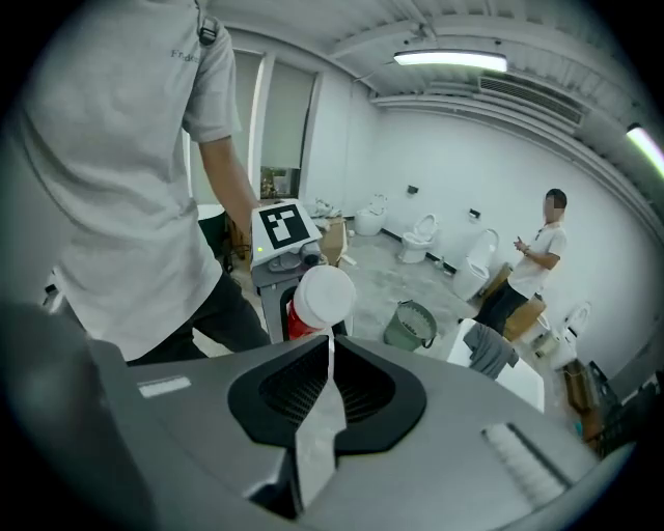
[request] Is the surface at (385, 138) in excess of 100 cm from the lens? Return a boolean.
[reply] true
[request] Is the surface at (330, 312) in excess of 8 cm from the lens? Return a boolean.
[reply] true
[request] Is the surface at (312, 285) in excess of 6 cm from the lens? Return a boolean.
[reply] true
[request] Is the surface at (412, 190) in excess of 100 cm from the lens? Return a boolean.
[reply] true
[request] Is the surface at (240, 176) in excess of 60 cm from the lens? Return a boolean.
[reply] false
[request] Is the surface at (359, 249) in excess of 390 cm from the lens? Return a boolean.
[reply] false
